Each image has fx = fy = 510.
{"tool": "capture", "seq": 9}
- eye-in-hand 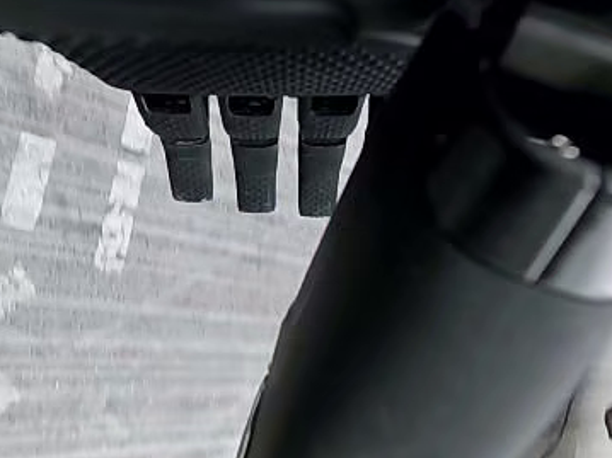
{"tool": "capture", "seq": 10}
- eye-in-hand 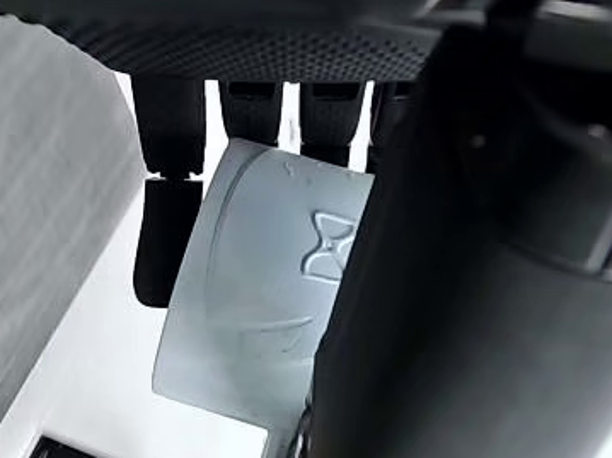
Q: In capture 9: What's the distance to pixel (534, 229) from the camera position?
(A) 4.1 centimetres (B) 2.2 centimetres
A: (A) 4.1 centimetres
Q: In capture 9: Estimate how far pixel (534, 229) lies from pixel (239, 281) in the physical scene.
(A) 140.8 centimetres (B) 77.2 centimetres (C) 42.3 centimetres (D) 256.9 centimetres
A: (B) 77.2 centimetres
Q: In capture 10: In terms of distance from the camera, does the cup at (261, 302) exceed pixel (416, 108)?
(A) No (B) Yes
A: (B) Yes
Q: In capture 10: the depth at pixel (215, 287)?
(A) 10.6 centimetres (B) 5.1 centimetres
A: (A) 10.6 centimetres
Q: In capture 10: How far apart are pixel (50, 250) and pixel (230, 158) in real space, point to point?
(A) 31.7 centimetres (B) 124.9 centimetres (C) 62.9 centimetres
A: (B) 124.9 centimetres
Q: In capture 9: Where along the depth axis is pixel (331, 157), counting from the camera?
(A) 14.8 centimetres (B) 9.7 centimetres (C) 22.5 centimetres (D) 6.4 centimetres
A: (A) 14.8 centimetres
